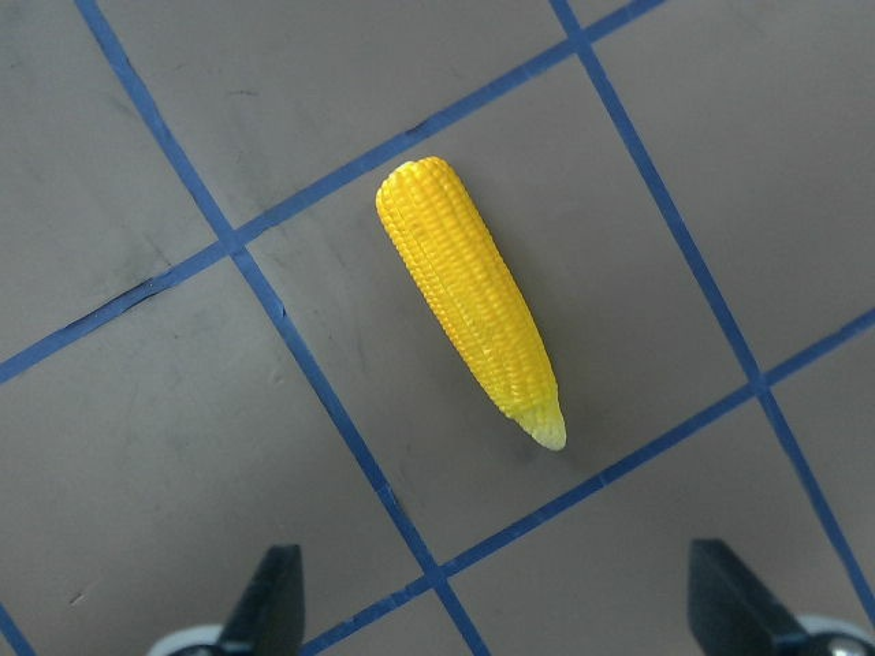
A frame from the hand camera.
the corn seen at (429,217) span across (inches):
1.8
